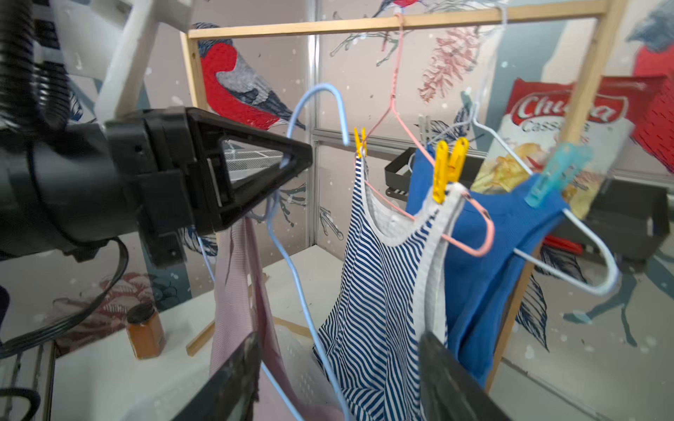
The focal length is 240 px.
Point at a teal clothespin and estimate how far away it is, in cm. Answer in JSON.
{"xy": [572, 156], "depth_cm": 19.0}
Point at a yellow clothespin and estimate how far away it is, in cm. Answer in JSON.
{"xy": [441, 171], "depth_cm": 21.0}
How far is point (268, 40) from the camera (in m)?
0.691
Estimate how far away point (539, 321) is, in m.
0.534
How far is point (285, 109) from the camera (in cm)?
78.9
